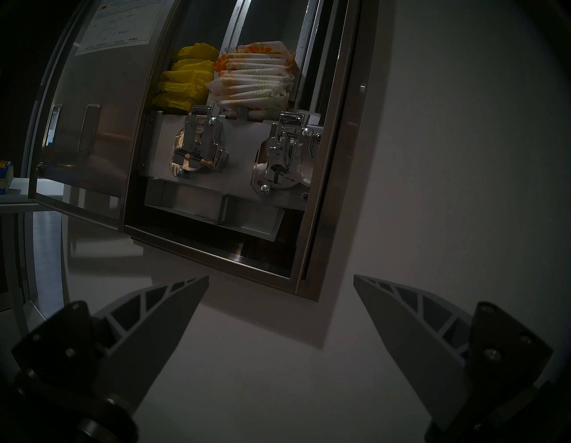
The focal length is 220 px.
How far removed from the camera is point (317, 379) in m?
0.30

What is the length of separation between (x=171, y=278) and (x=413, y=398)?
17.02 inches

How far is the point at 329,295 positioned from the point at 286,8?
41.5 centimetres

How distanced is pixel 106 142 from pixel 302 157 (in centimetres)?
33.3

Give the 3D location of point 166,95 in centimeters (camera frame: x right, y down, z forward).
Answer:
(-17.9, -19.3, 30.8)

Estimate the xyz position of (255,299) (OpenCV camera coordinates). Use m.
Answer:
(-0.039, 0.120, 0.319)

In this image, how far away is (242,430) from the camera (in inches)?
13.23

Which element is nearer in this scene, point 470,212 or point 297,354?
point 470,212

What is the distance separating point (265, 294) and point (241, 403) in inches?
8.36

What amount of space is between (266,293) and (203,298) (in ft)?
0.36

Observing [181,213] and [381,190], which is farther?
[181,213]

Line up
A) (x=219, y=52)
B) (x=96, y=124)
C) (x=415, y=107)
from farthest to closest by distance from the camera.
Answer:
(x=96, y=124), (x=219, y=52), (x=415, y=107)

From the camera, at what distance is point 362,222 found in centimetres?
27.8

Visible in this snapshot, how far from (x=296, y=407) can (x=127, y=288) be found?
0.38 meters

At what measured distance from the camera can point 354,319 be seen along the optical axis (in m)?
0.29

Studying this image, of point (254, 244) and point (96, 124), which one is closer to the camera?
point (254, 244)

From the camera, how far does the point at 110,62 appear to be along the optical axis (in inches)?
12.11

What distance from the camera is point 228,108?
27.3cm

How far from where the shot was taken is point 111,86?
0.31 meters

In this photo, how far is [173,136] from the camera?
30.0cm

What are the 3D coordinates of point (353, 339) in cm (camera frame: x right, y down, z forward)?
(10.0, 16.7, 28.7)

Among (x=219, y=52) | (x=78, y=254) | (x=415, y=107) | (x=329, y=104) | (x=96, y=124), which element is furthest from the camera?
(x=78, y=254)

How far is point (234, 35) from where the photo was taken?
278 mm
